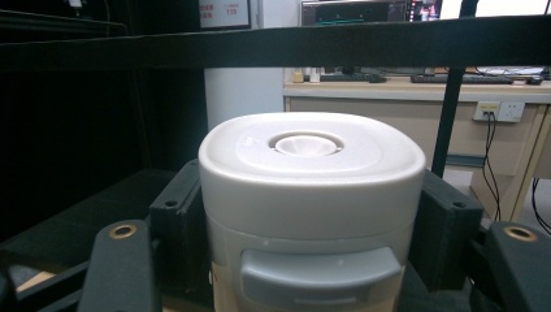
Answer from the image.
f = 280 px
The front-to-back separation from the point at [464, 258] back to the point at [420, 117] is 1.4 m.
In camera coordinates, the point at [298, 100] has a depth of 1.6 m.
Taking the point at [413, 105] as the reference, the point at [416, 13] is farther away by 0.2 m.
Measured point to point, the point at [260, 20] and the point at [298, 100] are 0.5 m apart.
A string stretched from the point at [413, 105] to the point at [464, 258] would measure 1.5 m.
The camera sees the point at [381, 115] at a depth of 1.5 m.
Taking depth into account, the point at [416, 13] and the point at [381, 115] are 0.7 m apart.
